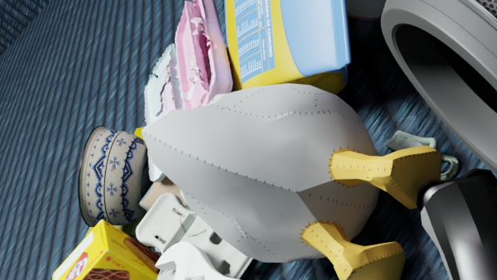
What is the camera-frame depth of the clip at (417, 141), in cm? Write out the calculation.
Edge pixels: (393, 133), (458, 172)
Actual span parallel to the image plane ~ 6.1 cm
Apparent span = sqrt((458 - 393)**2 + (172 - 133)**2) = 76 px
Focal length ~ 730 px
Depth = focal length * actual span / apparent span = 730 * 6.1 / 76 = 58.6 cm
